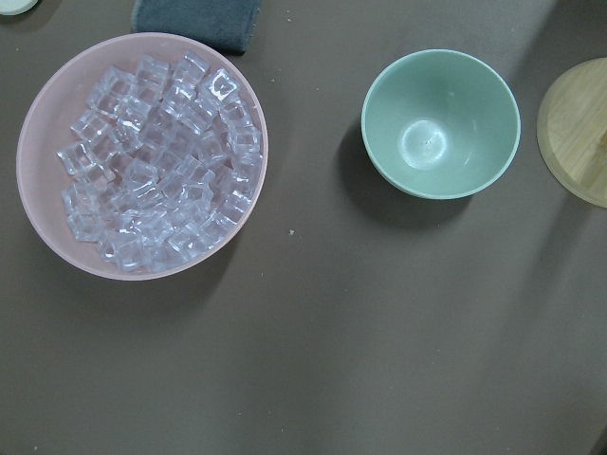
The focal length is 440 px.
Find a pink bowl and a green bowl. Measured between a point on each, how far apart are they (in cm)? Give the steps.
Pink bowl: at (58, 106), depth: about 36.1 cm
Green bowl: at (441, 118), depth: about 41.8 cm
Difference across the image: about 33.4 cm
Depth difference = 41.8 - 36.1 = 5.7 cm
Distance = sqrt(difference across the image^2 + depth difference^2) = sqrt(33.4^2 + 5.7^2) = 33.9 cm
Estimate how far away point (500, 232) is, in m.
0.41
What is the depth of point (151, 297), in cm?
41.6
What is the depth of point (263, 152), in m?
0.34
